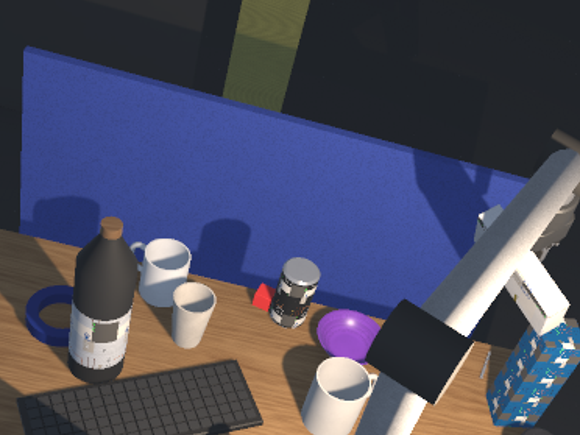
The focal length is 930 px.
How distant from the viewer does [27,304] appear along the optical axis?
5.057 feet

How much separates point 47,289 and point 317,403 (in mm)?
491

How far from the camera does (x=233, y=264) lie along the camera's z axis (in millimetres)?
2103

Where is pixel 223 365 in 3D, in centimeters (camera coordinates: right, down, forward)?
(-11.0, 24.7, 155.0)

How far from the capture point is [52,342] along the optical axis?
4.969ft

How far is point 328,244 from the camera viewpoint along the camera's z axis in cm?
203.1

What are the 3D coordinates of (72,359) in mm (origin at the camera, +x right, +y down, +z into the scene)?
(-340, 223, 1467)

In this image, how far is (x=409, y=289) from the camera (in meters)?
2.09

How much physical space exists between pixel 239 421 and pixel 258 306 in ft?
0.87

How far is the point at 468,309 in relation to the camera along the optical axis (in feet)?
2.55

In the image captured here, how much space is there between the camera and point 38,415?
4.593 feet

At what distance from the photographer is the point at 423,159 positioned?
6.093 ft
